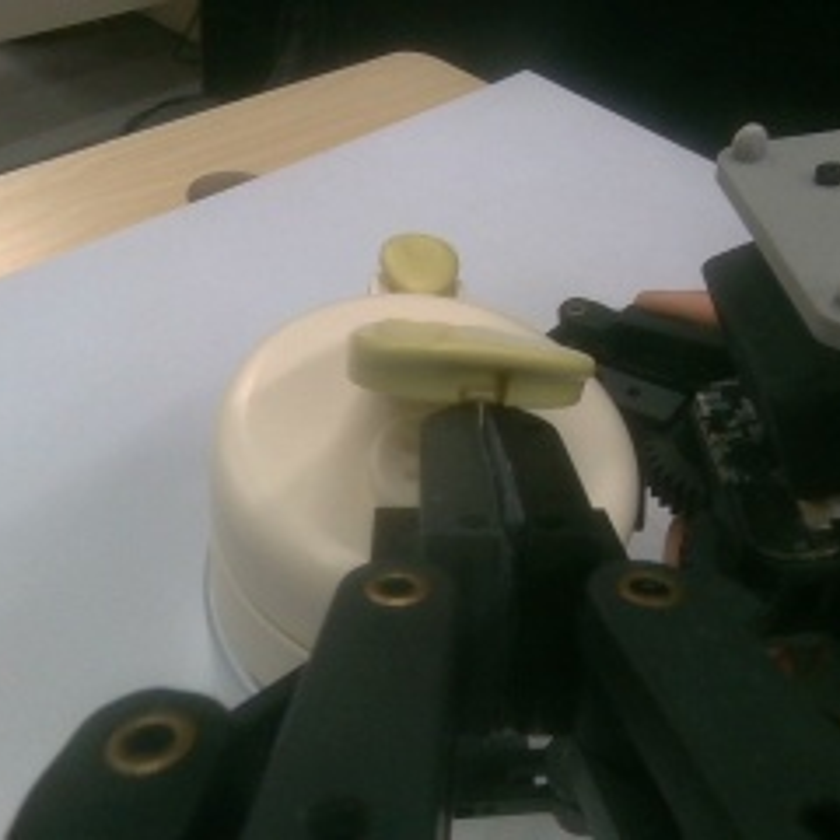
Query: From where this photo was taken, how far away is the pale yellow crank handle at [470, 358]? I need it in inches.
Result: Roughly 3.8 inches
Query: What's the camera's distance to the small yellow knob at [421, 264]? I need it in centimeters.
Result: Roughly 17.2 centimeters
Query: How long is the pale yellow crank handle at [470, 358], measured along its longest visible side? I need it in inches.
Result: Roughly 1.2 inches
